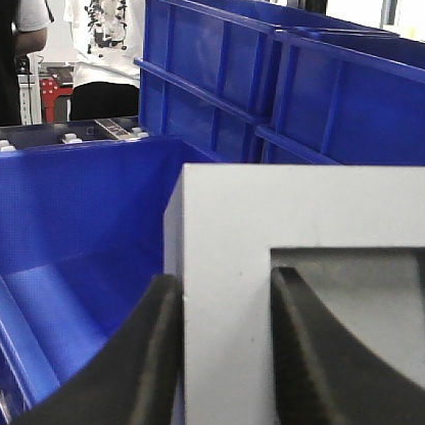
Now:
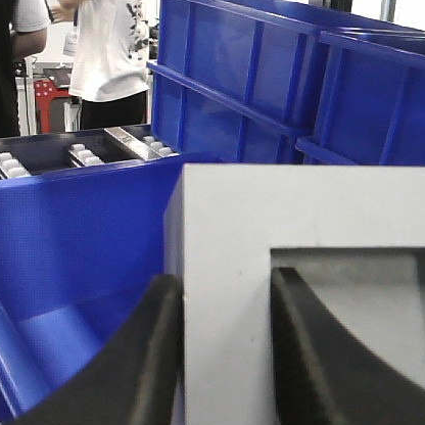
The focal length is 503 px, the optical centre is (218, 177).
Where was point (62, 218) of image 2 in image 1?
[43, 187]
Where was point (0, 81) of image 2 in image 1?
[3, 76]
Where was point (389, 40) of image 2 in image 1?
[341, 38]
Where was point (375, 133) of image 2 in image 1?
[320, 120]
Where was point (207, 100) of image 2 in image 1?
[185, 93]
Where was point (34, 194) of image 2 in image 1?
[20, 165]
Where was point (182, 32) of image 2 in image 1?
[164, 31]
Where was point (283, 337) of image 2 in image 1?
on the gripper
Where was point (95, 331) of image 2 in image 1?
[71, 284]
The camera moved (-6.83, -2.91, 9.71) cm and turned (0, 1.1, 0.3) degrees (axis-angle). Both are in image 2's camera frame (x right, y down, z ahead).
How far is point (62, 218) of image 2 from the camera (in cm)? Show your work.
Same point in image 1: (43, 187)
Lens distortion: small
Corrected for the turn = (43, 187) rotated by (0, -1.1, -0.3) degrees = (32, 188)
Disparity in x = 32 − 62 = -30 px
Pixels from centre = 32 − 218 = -186 px
Depth = (focal length × move right − pixels from centre × move ahead) / disparity = (503 × (-6.83) − (-186) × 9.71) / (-30) = (-3435.49 − (-1806.06)) / (-30) = -1629.43 / (-30) = 54.3 cm
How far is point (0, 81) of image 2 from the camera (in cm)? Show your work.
Same point in image 1: (3, 76)
Lens distortion: small
Corrected for the turn = (3, 76) rotated by (0, -1.1, -0.3) degrees = (-9, 76)
Disparity in x = -9 − 0 = -9 px, too small to triangulate
Depth by eye ≈ 126.8 cm
